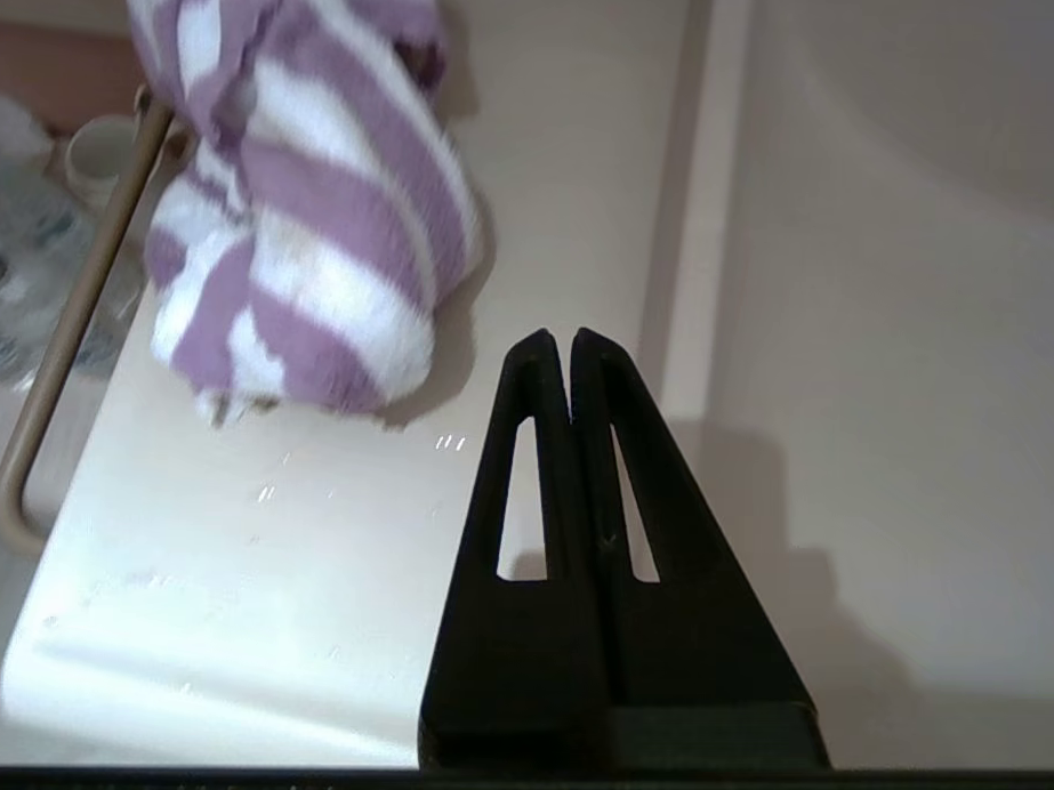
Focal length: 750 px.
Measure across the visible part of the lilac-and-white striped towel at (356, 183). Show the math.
Actual size ≈ 12.1 cm
Endpoints: (164, 196), (464, 176)
Size in pixels = sqrt((464 - 164)^2 + (196 - 176)^2) = 301 px
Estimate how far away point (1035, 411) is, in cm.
33.6
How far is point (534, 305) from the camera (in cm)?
31.9
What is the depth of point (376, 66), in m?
0.27
